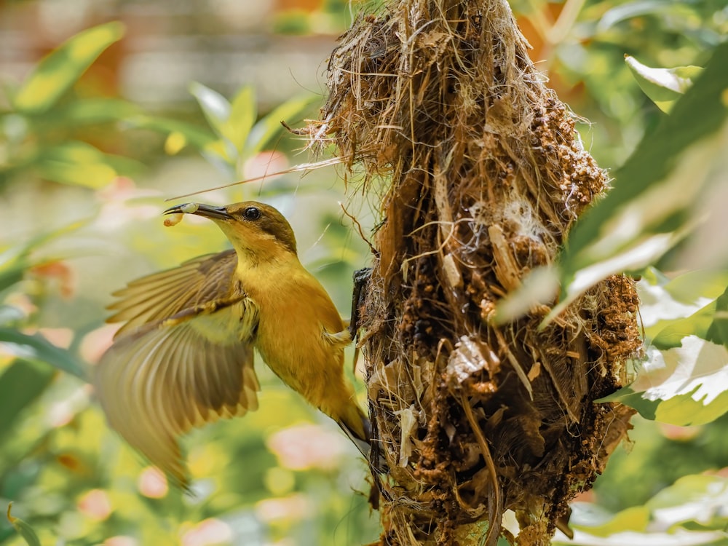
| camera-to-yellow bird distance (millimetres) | 369 |
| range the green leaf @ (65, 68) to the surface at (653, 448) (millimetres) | 289 |
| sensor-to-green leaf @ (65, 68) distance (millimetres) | 464 |
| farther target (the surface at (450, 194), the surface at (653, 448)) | surface at (653, 448) |
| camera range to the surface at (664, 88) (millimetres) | 305 |
